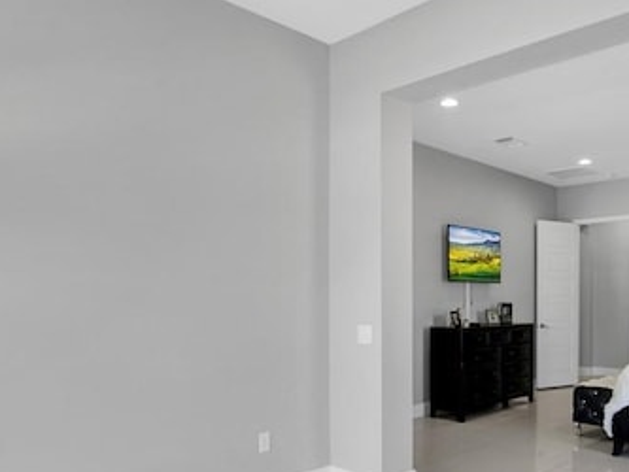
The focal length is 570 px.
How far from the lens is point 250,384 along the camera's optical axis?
334 centimetres

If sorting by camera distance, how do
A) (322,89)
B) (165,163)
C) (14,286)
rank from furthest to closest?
(322,89) > (165,163) > (14,286)

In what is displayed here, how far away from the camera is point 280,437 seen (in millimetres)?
3438

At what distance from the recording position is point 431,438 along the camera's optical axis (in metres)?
4.78

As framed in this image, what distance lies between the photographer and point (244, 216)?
11.2 feet

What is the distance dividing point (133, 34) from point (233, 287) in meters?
1.39

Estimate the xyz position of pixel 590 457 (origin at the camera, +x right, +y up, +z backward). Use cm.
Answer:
(215, -173, -411)

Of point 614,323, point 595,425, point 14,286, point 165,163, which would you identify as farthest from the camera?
point 614,323

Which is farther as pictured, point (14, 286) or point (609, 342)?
point (609, 342)

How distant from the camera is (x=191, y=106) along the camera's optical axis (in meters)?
3.27

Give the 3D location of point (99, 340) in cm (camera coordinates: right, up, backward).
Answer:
(-102, -52, -283)

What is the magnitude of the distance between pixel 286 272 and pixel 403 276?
2.41 ft

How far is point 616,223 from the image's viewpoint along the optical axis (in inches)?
327

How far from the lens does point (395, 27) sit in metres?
3.53

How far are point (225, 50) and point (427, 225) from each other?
10.6 feet

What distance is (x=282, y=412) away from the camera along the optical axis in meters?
3.46

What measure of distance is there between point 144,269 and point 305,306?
42.2 inches

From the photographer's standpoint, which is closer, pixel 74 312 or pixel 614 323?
pixel 74 312

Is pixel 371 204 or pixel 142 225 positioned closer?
pixel 142 225

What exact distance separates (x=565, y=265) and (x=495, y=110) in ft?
11.8

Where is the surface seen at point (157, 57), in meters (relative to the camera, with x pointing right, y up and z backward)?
(-0.79, 0.90, -3.18)

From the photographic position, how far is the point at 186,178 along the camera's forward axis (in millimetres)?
3198

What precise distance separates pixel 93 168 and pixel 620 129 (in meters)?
4.66
